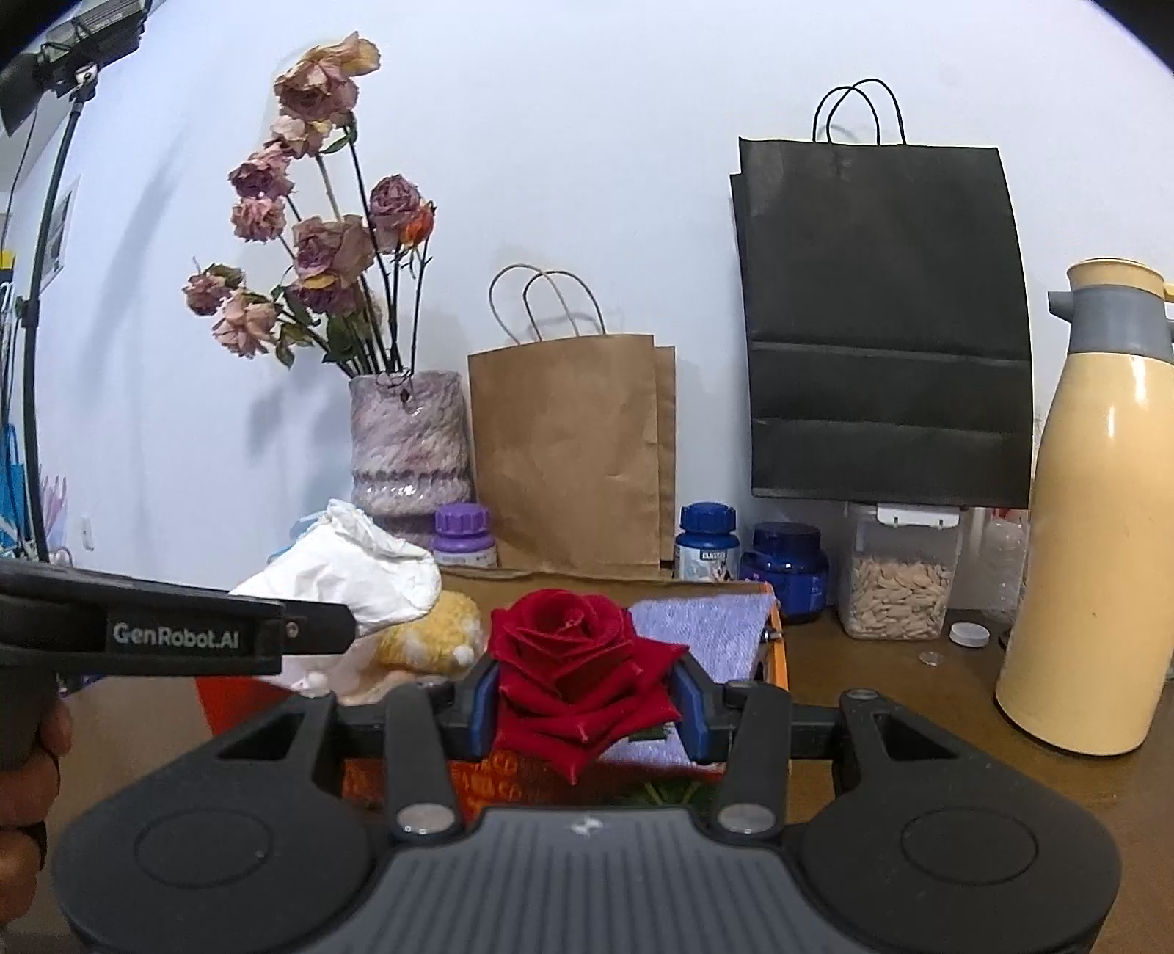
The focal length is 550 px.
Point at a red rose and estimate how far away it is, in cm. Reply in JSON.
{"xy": [580, 680], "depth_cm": 11.7}
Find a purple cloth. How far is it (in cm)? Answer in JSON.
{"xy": [723, 627], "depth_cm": 28.9}
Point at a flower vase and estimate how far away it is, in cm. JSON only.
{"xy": [409, 439], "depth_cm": 51.1}
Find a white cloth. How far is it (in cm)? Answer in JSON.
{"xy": [348, 561], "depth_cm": 19.6}
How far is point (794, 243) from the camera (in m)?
0.383
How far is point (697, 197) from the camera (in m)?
0.485
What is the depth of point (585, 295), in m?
0.544
